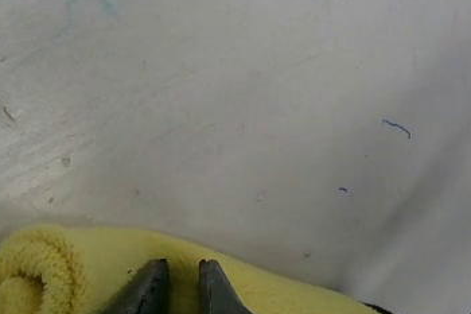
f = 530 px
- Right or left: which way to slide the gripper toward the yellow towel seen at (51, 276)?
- Left
